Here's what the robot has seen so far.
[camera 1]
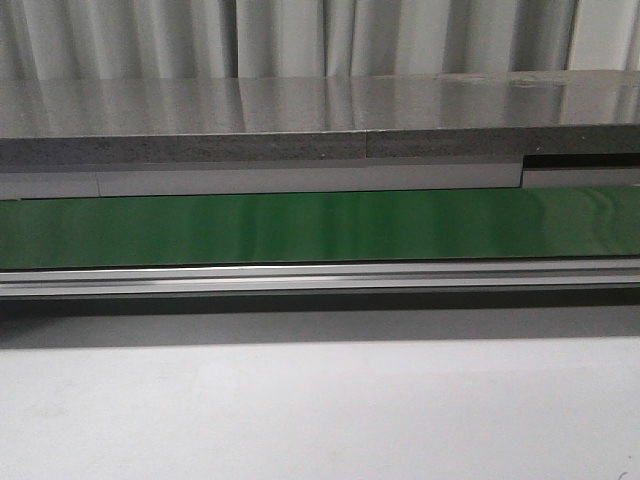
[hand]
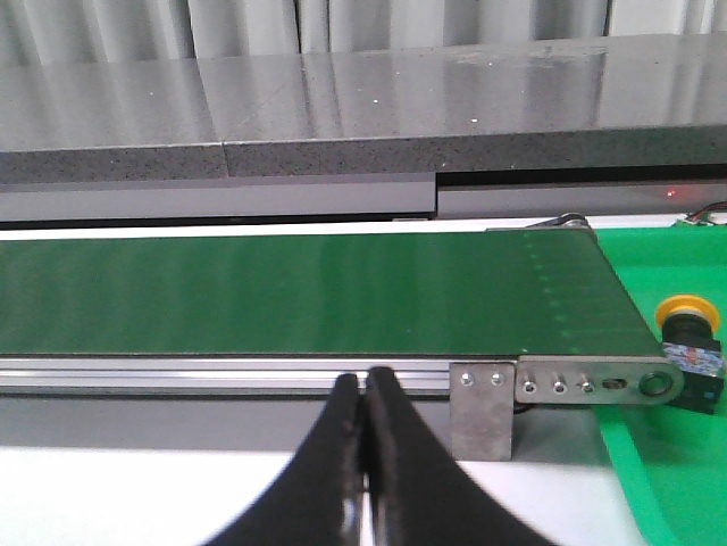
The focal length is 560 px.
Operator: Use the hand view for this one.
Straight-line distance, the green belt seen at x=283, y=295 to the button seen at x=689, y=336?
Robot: 257 millimeters
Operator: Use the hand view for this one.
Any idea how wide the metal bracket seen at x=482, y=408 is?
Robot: 34 millimeters
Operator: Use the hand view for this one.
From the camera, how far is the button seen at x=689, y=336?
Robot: 355 millimeters
